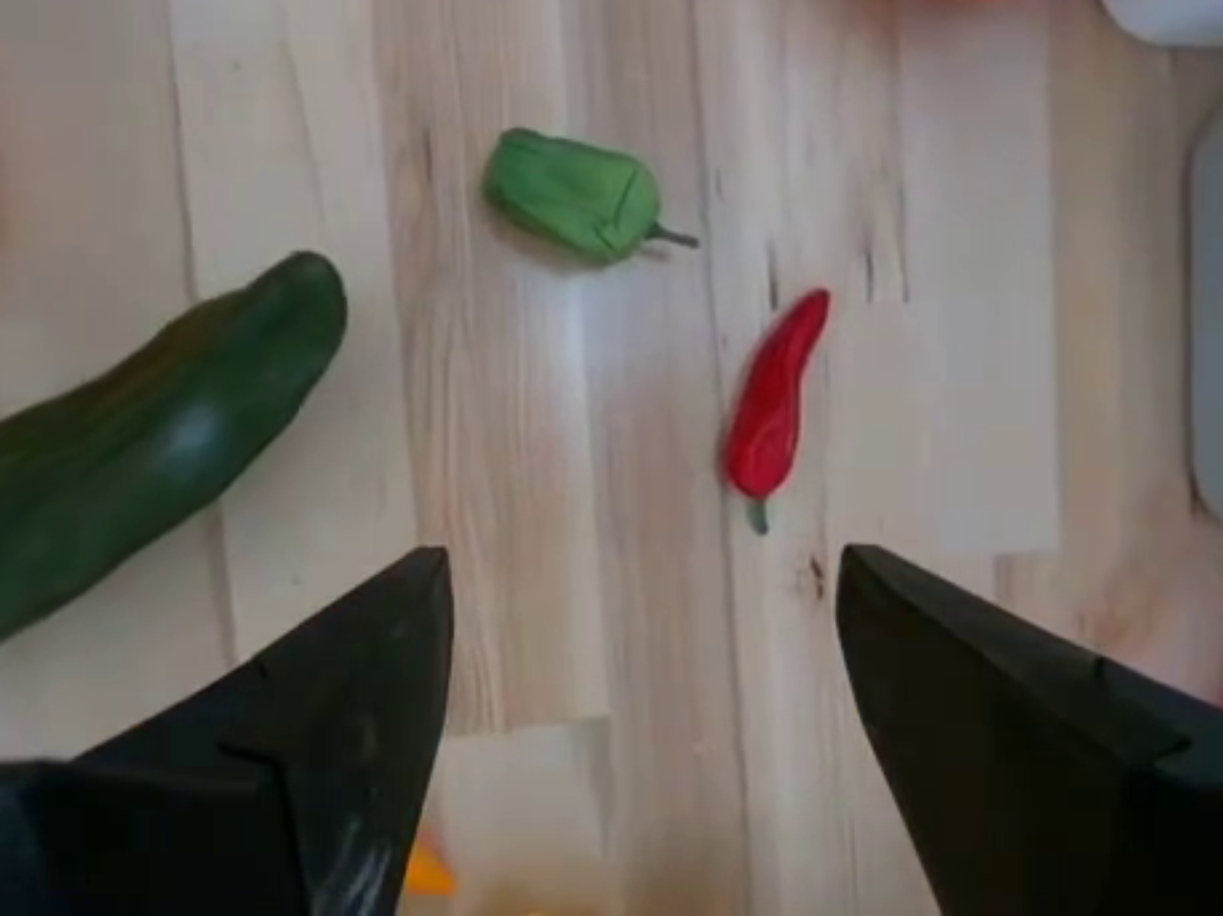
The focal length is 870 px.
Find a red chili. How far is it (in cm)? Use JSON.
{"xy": [775, 399], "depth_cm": 21.2}
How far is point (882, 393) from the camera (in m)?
0.227
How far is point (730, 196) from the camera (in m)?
0.216
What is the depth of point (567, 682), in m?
0.216
